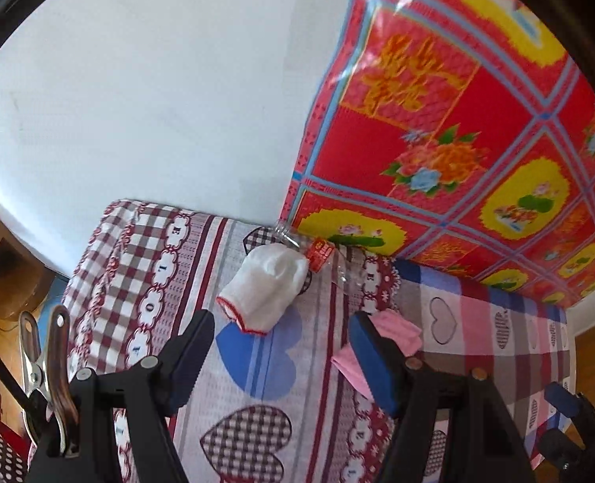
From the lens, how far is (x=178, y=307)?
17.7cm

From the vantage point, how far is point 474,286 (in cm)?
26.6

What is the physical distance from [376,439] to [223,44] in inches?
12.91

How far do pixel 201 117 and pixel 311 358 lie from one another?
0.701 ft

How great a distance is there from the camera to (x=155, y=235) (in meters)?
0.204

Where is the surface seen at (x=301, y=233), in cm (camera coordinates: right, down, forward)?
(0.4, -0.7, 24.2)

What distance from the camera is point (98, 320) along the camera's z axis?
147 mm

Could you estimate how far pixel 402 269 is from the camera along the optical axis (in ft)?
0.823

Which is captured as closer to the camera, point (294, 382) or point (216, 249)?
point (294, 382)

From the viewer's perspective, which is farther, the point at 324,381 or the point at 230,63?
the point at 324,381

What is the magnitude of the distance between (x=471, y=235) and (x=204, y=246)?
0.273 m

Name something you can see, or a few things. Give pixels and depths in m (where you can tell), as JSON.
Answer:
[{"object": "knitted white glove", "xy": [264, 293], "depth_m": 0.179}, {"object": "clear plastic bottle", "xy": [321, 258]}, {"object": "heart-print sheet", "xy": [258, 384], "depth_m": 0.159}]

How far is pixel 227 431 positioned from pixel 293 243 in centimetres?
17.4

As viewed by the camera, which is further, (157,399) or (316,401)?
(316,401)

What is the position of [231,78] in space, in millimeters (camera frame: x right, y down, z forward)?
(-45, -117, 142)

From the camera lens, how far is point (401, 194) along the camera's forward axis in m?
0.193

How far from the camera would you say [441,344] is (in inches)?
8.29

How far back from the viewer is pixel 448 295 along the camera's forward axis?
9.71 inches
